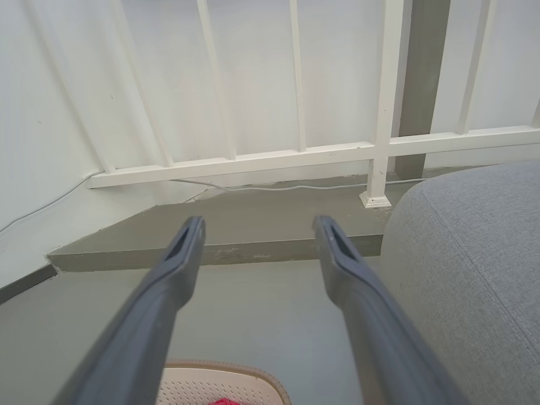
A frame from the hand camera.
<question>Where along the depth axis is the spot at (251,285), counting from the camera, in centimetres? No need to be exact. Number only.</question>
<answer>70</answer>
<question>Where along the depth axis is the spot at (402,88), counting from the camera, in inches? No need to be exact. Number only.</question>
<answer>35</answer>
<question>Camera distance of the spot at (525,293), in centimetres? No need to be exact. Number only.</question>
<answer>24</answer>
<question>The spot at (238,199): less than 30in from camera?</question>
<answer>No</answer>
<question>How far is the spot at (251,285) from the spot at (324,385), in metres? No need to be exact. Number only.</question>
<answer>0.28</answer>
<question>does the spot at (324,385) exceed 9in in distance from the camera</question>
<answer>Yes</answer>
